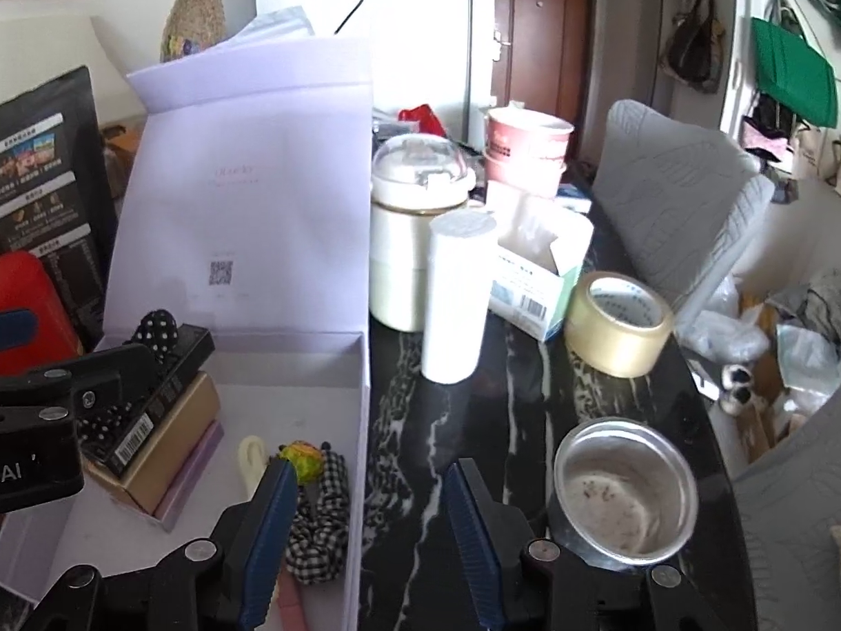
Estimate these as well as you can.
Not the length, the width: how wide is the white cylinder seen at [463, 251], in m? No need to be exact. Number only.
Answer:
0.05
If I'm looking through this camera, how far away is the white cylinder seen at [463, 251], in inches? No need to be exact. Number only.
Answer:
10
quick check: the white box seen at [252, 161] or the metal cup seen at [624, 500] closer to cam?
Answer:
metal cup
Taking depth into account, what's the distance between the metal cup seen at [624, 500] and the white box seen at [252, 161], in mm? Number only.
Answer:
385
